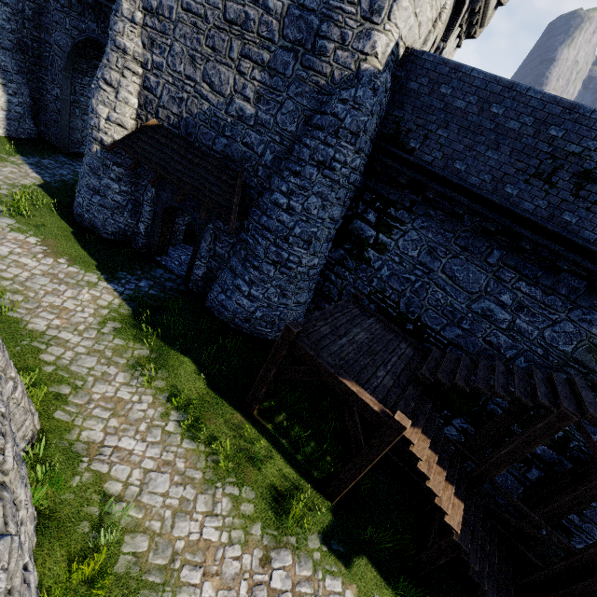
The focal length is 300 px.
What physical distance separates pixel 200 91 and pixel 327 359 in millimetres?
9882

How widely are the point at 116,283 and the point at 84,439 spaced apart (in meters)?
6.26

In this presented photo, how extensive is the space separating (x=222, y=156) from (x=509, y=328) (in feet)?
36.0

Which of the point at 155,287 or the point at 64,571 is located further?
the point at 155,287

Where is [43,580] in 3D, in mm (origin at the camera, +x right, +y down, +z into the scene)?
(-3606, 3988, 4219)

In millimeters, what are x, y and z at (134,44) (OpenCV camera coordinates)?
(-5741, -8915, 10469)

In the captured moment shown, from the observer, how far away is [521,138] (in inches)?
303

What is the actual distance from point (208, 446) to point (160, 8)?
13.6 m

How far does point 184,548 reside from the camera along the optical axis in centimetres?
558

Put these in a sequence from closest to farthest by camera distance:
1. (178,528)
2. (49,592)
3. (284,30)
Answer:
(49,592) → (178,528) → (284,30)

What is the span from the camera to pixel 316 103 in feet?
28.6

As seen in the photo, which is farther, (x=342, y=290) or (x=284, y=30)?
(x=342, y=290)

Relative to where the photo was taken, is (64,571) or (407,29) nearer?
(64,571)

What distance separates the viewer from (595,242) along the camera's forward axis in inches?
289

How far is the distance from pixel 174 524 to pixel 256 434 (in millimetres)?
2616

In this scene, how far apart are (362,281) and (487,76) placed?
22.3ft

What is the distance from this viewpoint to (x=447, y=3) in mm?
9297

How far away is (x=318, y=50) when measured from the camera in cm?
828

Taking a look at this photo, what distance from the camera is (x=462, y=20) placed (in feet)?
38.9

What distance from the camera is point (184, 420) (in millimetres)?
7711

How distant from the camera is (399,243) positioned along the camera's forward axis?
10398mm

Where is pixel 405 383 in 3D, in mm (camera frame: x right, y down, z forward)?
(2629, 2101, 7348)

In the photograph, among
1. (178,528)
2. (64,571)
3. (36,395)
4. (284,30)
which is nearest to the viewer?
(64,571)
